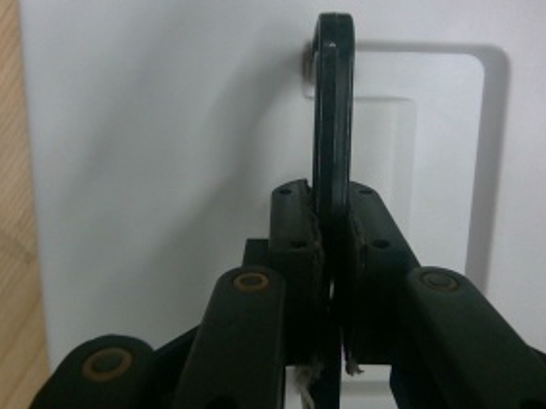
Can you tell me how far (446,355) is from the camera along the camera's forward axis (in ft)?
0.19

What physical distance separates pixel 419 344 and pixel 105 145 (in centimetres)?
13.4

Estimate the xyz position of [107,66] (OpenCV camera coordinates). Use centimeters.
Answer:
(-6.1, -5.0, 15.3)

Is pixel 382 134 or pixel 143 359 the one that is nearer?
pixel 143 359

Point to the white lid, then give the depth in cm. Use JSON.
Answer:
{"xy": [163, 116], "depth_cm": 15.6}

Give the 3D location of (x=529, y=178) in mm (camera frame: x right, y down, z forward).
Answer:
(98, -10, 156)

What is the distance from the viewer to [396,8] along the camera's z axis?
0.483 ft

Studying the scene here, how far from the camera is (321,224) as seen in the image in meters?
0.09

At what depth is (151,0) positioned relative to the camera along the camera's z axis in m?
0.15

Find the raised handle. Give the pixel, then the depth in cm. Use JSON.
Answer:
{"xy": [332, 95], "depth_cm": 8.6}

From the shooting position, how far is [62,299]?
0.557ft

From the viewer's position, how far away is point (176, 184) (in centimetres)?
16.0

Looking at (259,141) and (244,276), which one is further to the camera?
(259,141)

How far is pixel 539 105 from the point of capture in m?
0.15

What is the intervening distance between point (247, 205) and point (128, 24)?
0.08 meters

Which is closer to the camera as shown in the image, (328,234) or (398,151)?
(328,234)

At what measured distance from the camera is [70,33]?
152 millimetres

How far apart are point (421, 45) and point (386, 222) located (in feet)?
0.30

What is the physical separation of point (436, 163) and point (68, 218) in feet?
0.47
